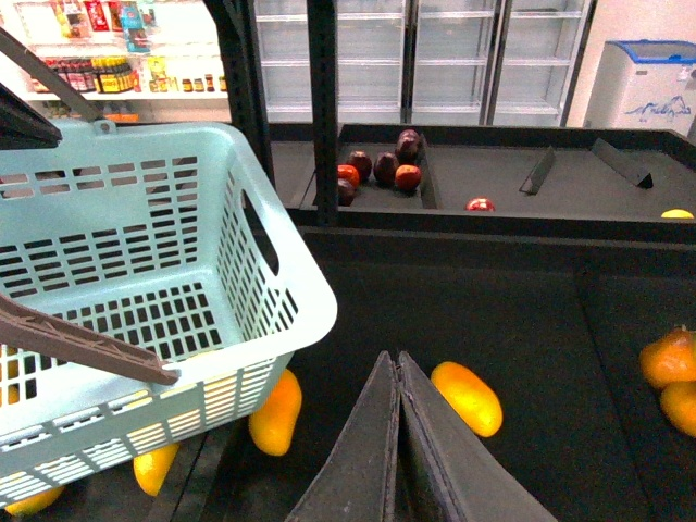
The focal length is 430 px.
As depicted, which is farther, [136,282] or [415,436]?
[136,282]

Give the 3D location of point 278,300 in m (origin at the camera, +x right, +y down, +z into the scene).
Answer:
(-0.060, 0.030, 0.374)

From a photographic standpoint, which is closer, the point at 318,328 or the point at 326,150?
the point at 318,328

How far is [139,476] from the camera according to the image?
0.486 m

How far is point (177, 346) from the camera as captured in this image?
1.583 feet

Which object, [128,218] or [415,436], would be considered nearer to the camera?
[415,436]

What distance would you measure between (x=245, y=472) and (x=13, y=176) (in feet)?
1.313

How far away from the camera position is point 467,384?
58.2cm

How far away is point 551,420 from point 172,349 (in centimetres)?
49.2

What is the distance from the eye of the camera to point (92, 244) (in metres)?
0.465

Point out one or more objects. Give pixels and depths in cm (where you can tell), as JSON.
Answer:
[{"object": "basket", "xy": [310, 310], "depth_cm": 31.0}, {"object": "loose mango", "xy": [468, 398], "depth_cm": 56.8}, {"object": "dark bin", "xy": [522, 326]}]

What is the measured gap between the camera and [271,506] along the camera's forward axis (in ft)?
1.594

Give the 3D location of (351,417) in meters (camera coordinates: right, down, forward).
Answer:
(0.001, 0.026, 0.074)

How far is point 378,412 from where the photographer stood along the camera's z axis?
0.252ft

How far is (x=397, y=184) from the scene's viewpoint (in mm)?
1226

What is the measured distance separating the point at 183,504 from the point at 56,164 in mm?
358

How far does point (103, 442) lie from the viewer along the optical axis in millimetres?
311

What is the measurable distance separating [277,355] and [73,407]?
0.114m
